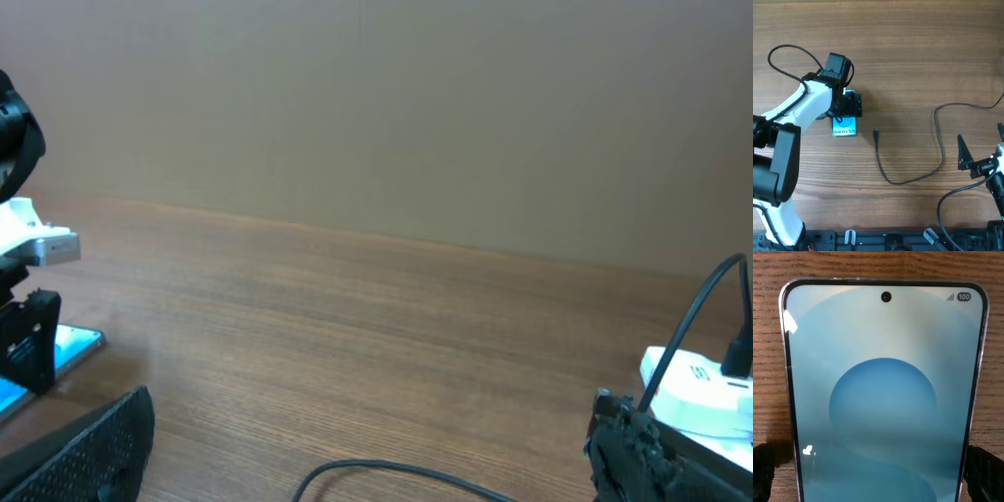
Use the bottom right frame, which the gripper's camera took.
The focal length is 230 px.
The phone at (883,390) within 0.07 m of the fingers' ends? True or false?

true

